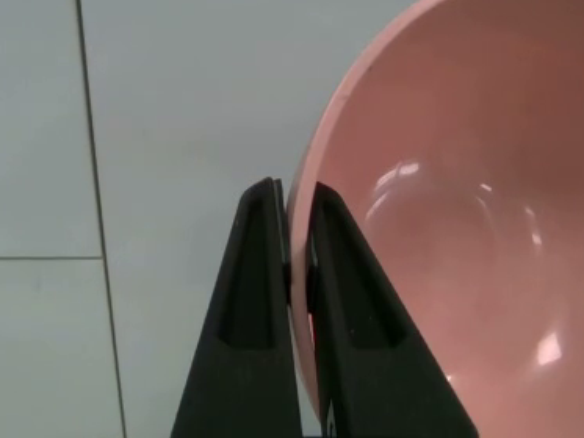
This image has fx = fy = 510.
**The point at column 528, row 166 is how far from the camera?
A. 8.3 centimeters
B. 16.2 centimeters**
B

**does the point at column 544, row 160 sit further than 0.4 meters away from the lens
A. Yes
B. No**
B

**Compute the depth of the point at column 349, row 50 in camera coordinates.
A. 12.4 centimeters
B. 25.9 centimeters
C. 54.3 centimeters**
B

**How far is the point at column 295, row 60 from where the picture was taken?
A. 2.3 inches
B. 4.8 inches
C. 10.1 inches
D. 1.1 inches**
C

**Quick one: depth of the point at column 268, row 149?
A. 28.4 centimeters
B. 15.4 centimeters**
A

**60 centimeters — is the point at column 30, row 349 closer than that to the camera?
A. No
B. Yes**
B

